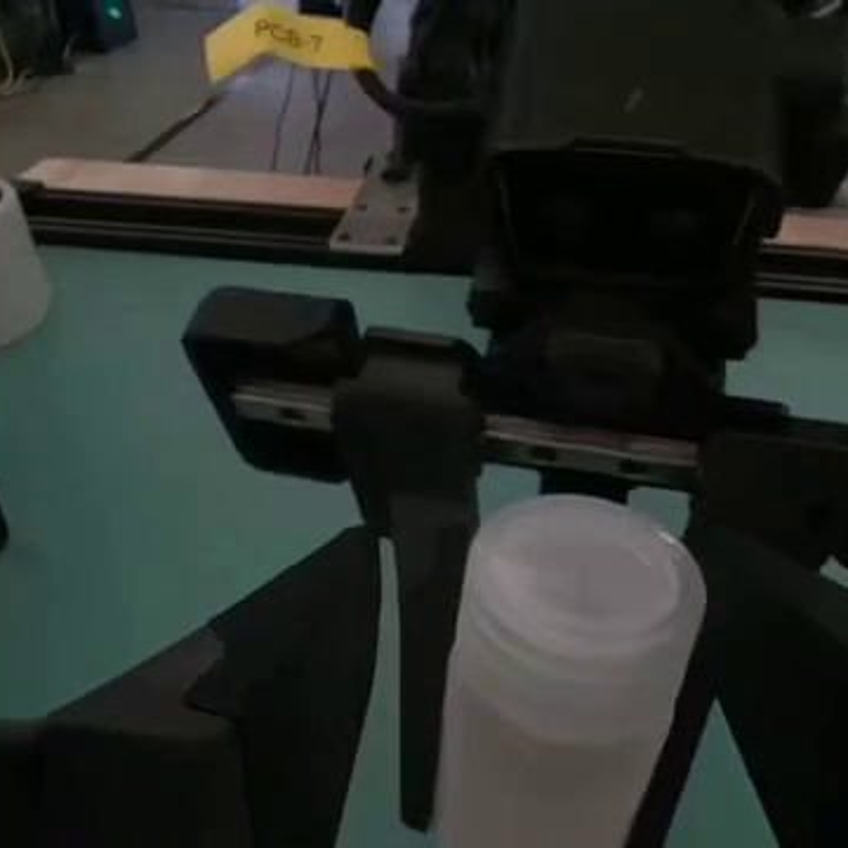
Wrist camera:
### Work out how far left or right the white bottle is from the claw.
0.3 cm right

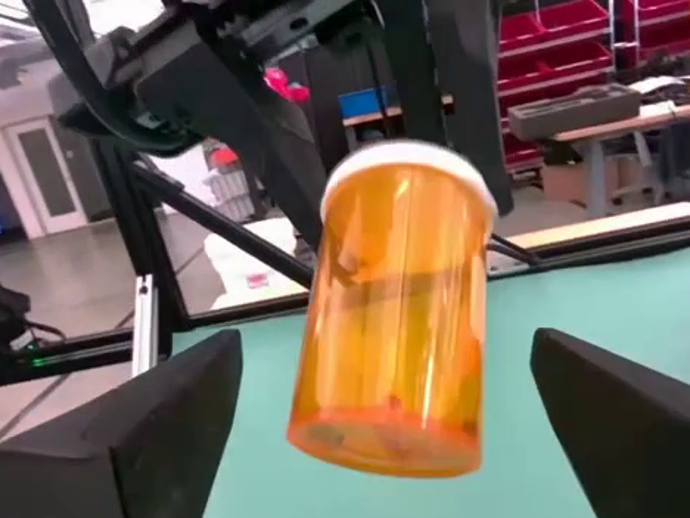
### Work out how far left or right the white cap is from the claw.
0.4 cm right

